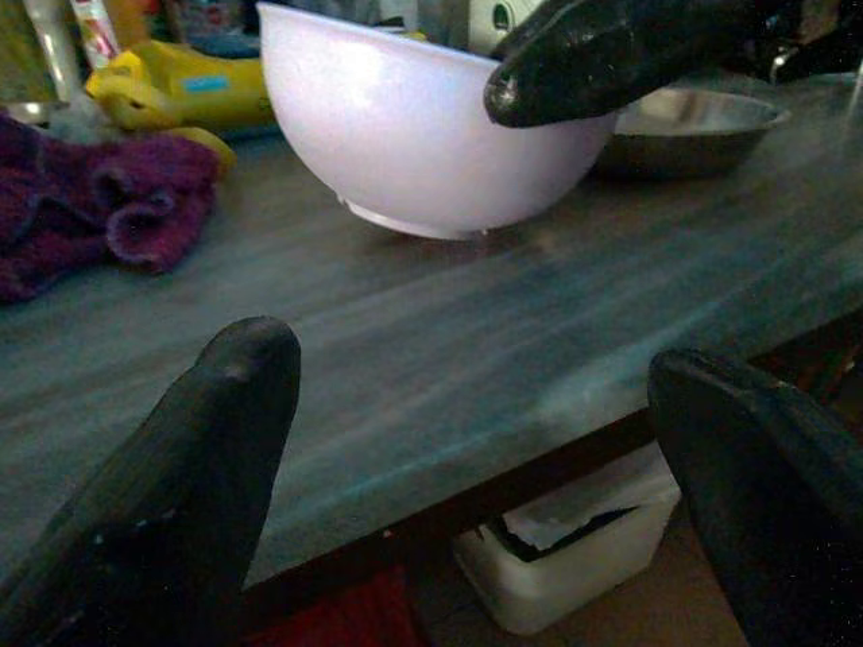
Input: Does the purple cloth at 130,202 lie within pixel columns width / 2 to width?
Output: no
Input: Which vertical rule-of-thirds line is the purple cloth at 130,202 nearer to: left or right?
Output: left
